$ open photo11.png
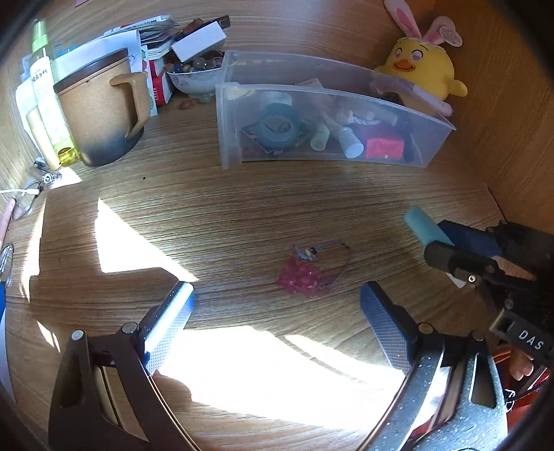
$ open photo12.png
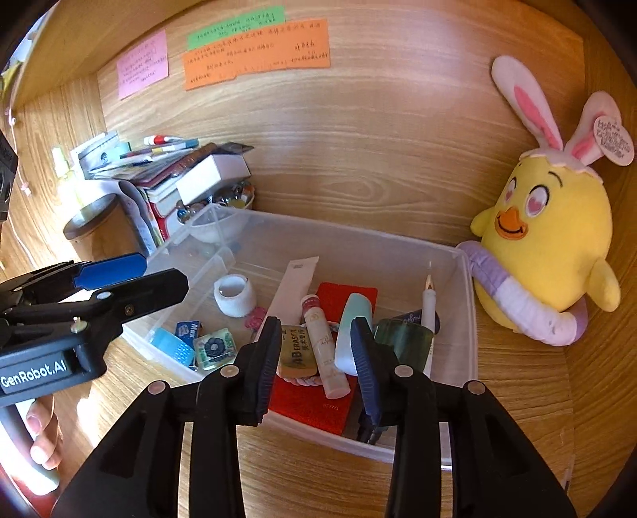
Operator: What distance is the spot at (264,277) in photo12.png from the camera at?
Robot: about 26.8 centimetres
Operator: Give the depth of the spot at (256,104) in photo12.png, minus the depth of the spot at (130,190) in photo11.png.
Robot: 9.7 centimetres
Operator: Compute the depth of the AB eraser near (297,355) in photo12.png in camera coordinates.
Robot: about 15.5 centimetres
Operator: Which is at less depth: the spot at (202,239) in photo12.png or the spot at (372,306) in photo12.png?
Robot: the spot at (372,306) in photo12.png
